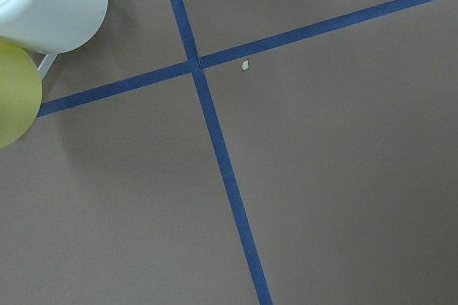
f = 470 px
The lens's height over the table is 39 cm.
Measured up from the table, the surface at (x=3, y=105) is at 11 cm.
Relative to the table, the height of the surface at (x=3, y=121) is 11 cm.
